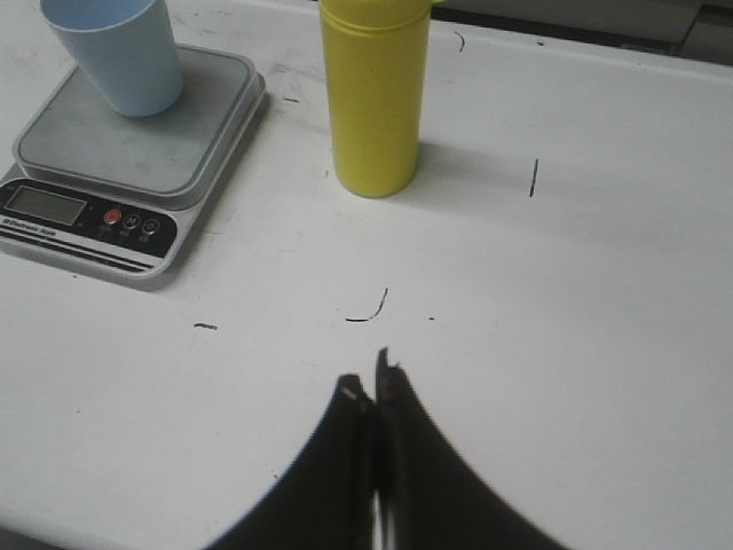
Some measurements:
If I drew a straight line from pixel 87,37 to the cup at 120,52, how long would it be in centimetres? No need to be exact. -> Approximately 2 centimetres.
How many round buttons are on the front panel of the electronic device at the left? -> Three buttons
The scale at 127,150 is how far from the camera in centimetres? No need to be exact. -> Approximately 40 centimetres.
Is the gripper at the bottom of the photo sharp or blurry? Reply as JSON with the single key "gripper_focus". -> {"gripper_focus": "blurry"}
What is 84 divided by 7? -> 84 divided by 7 is 12.
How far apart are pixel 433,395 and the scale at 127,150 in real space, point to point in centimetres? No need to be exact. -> Approximately 27 centimetres.
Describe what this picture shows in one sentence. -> A dark gripper reaches over a white, marked surface that holds a yellow cylindrical container and a digital scale with a light blue cup on it.
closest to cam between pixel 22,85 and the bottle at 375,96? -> The bottle at 375,96.
